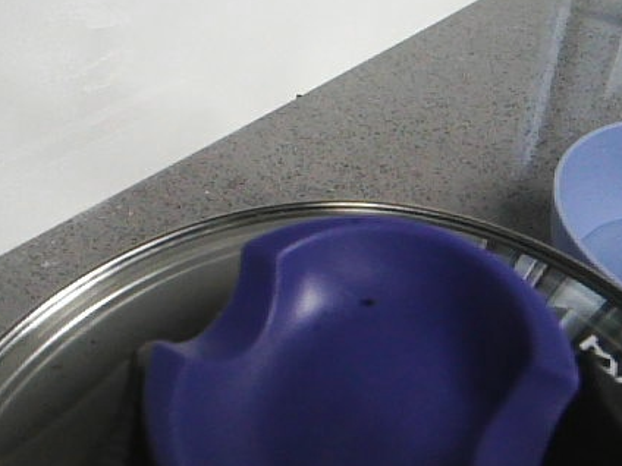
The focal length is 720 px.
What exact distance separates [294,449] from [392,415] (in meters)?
0.015

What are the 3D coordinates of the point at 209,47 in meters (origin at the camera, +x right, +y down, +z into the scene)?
(-0.058, -0.106, 0.414)

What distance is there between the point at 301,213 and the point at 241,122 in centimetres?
27.6

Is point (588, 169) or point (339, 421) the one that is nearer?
point (339, 421)

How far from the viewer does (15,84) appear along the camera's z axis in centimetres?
34.3

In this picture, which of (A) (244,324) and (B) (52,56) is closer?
(A) (244,324)

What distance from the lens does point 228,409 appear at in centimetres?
10.3

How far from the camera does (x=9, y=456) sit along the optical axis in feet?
0.266

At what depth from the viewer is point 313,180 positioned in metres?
0.429

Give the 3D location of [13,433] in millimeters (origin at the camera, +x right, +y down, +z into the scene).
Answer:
(-61, 41, 158)

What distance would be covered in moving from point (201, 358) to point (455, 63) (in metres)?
0.463

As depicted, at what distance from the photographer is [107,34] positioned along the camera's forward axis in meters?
0.363

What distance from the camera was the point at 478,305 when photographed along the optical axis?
0.367ft

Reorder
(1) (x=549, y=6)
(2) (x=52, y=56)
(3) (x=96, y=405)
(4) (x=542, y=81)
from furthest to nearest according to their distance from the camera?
(1) (x=549, y=6) → (4) (x=542, y=81) → (2) (x=52, y=56) → (3) (x=96, y=405)

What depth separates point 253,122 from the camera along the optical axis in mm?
469

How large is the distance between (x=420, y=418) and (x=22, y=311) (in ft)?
0.963

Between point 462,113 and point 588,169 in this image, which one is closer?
point 588,169

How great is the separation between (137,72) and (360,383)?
0.314 m

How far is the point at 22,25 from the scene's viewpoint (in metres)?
0.330

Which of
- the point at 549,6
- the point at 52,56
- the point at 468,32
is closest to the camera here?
the point at 52,56

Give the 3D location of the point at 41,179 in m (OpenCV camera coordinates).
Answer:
(-0.137, -0.028, 0.383)

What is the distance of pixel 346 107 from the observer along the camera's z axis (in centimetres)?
48.3

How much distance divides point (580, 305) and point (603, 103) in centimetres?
36.7
